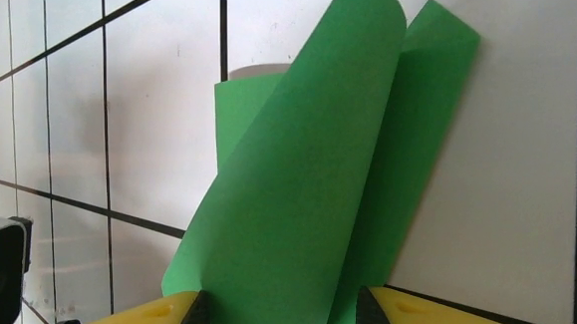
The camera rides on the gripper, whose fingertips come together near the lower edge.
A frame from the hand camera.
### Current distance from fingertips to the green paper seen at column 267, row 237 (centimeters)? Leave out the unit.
1.8

